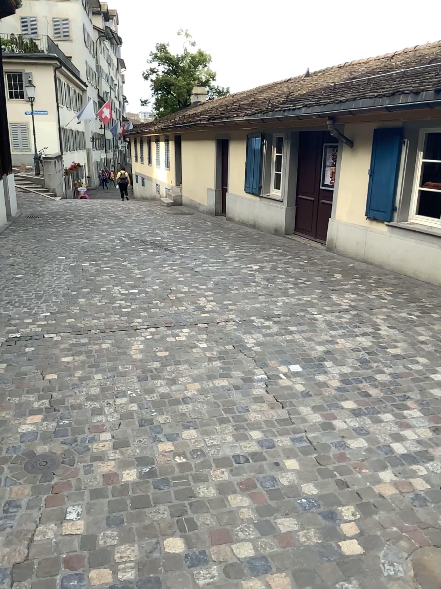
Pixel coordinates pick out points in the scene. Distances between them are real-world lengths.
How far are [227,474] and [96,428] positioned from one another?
0.88 m

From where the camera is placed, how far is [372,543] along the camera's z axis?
2.18 m

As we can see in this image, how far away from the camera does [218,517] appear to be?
2.28 meters

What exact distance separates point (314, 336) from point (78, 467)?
2558 mm

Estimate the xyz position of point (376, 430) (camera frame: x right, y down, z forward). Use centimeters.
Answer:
(98, 89, 305)

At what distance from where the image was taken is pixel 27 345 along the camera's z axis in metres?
4.16

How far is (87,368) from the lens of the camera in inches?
147

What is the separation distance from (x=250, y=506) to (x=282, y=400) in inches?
42.7

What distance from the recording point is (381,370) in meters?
3.83

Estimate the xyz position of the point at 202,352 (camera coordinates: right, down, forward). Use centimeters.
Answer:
(-15, 53, 407)

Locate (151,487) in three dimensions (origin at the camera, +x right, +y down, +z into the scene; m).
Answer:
(-0.34, 1.01, 2.46)

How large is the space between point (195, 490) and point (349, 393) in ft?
4.90

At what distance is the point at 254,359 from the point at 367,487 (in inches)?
62.9

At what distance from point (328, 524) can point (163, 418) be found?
4.01 feet

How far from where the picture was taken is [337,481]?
2.57 metres

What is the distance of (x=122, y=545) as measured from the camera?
2.09 m

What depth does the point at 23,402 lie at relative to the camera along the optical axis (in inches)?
128

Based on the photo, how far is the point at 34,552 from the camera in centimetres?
205
